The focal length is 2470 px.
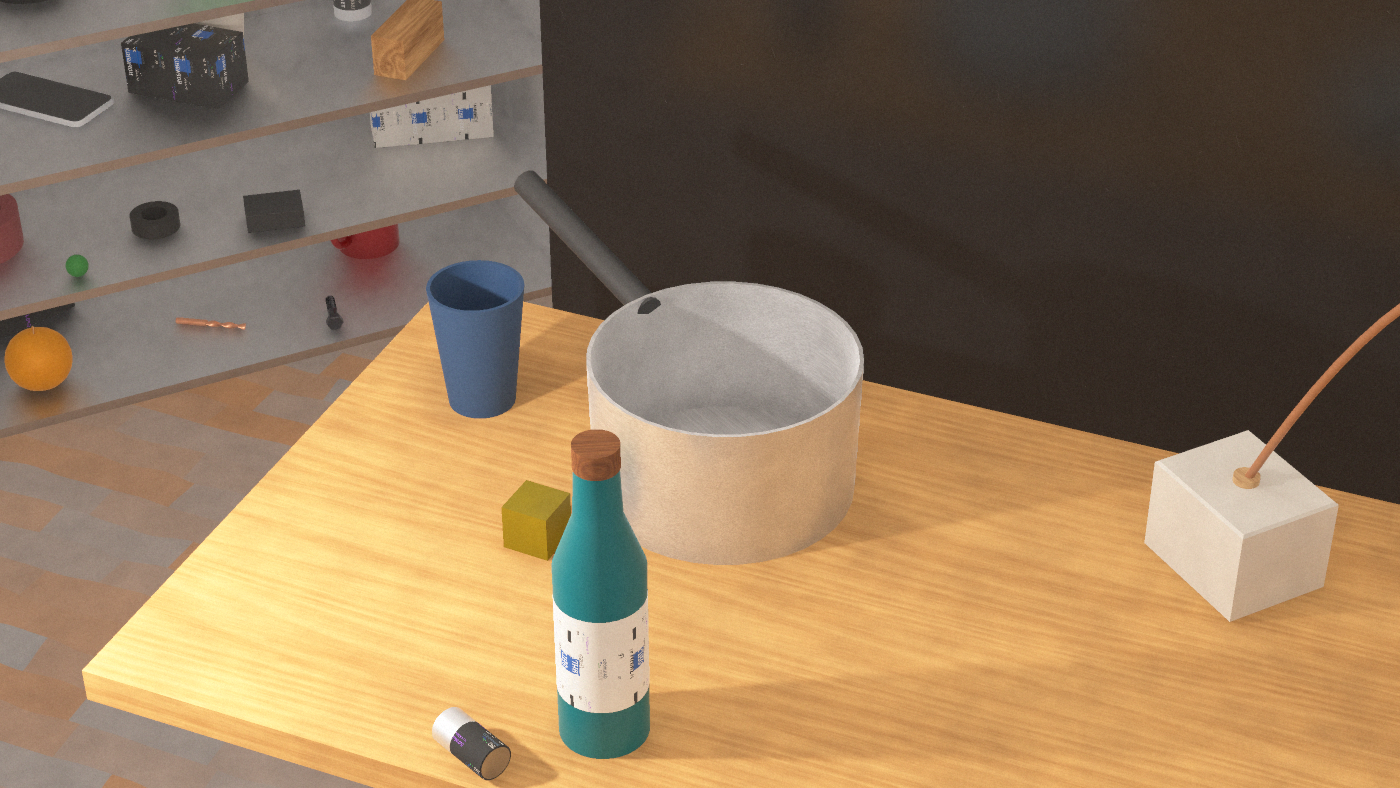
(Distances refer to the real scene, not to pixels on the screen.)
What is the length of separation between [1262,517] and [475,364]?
0.596 meters

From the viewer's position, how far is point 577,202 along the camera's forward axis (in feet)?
7.384

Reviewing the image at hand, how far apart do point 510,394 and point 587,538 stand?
417mm

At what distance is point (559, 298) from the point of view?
232.1 cm

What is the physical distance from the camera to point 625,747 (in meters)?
1.597

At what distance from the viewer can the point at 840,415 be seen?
173.4cm

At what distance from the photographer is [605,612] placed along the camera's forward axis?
1528mm

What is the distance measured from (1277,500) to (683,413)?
465mm

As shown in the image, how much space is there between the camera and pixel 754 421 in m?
1.899

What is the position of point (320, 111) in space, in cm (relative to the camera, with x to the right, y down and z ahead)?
(-45.0, -33.5, 292.2)

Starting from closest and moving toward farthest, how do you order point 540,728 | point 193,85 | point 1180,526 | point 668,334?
point 540,728
point 1180,526
point 668,334
point 193,85

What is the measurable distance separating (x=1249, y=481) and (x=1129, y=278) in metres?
0.391

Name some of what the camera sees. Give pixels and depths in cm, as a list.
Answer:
- bottle (600, 610): 152.6 cm
- pot (719, 387): 190.6 cm

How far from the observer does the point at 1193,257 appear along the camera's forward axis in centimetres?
203.0

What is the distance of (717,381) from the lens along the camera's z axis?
74.90 inches

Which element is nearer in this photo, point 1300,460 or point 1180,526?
point 1180,526

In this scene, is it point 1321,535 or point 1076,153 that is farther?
point 1076,153

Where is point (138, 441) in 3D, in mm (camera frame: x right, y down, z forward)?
(-671, 57, 2947)
